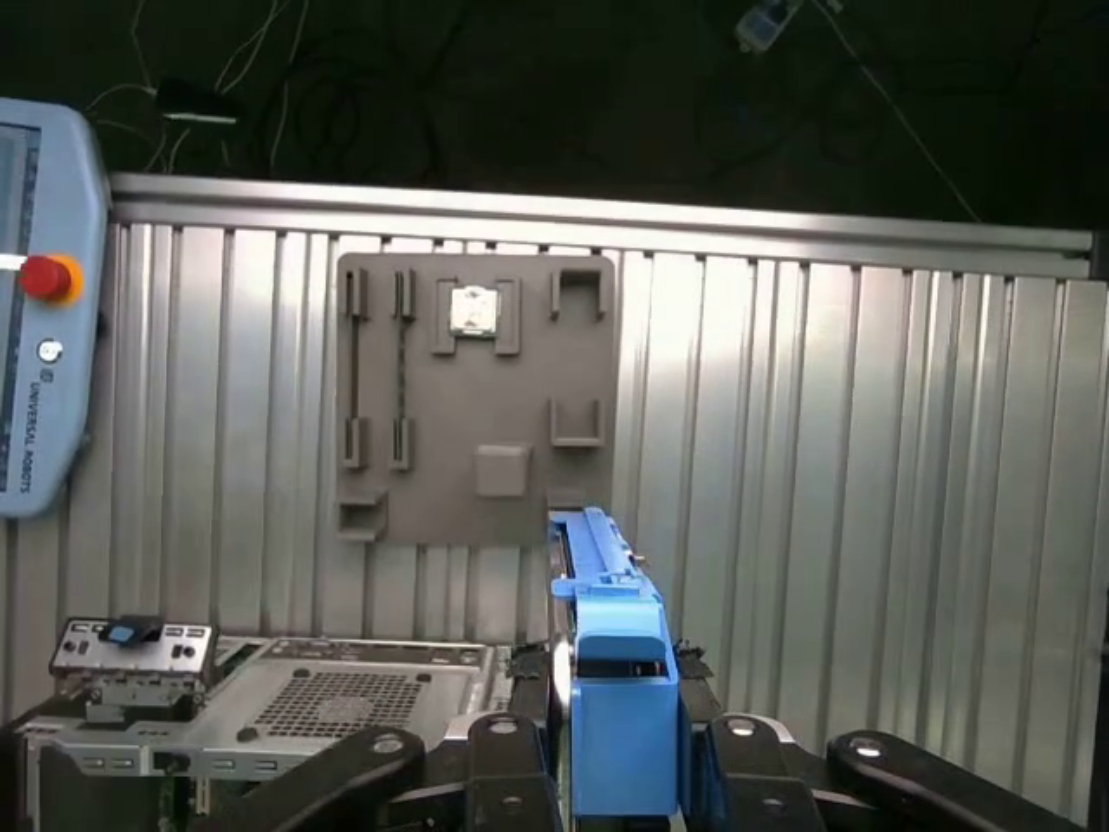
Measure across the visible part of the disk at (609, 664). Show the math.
Physical size ~ 2.1 cm
Edge pixels: (572, 668), (676, 658)
Size in pixels = sqrt((676 - 572)**2 + (668 - 658)**2) = 104 px
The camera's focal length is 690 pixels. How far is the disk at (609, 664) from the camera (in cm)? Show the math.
Distance from the camera = focal length * physical size / size in pixels = 690 * 2.1 / 104 = 13.9 cm
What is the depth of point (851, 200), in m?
1.335
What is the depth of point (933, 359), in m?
0.517
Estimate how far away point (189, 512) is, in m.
0.517
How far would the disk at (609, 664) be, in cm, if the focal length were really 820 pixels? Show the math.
Distance from the camera = focal length * physical size / size in pixels = 820 * 2.1 / 104 = 16.6 cm
